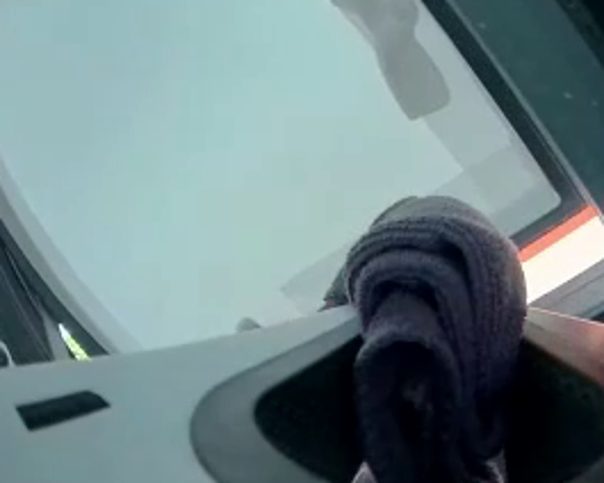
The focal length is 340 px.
the cloth near (434, 297) depth estimate: 3.0 inches
the spot at (431, 281) distance to camera: 3.0 inches
camera-to-spot at (384, 176) distance: 12.6 inches
the spot at (292, 115) z-depth: 12.8 inches
the spot at (128, 62) rearward offset from the spot at (393, 1): 8.0 inches
